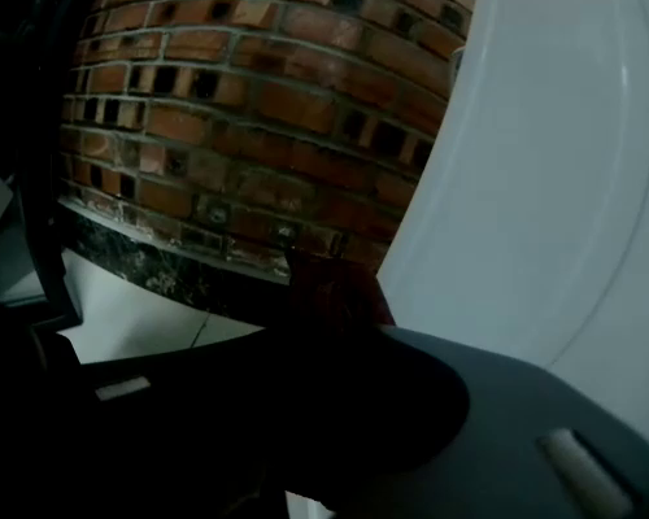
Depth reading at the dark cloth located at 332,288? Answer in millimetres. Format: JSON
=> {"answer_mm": 114}
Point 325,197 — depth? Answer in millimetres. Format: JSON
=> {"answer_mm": 269}
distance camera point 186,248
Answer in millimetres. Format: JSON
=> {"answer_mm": 301}
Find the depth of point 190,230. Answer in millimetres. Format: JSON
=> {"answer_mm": 288}
